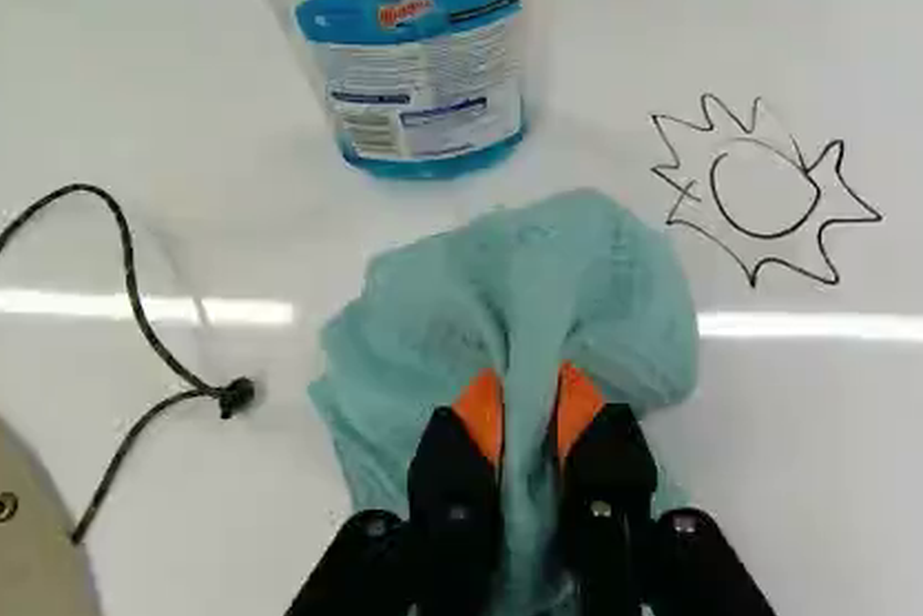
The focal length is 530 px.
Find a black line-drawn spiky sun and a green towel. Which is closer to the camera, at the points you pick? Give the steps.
Black line-drawn spiky sun: pixel (766, 202), depth ≈ 30.3 cm
Green towel: pixel (521, 291), depth ≈ 16.0 cm
Compare the depths: 16.0 < 30.3
Closer to the camera: green towel
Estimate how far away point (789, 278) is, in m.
0.283
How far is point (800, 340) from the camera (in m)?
0.269
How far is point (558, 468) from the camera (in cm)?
12.9
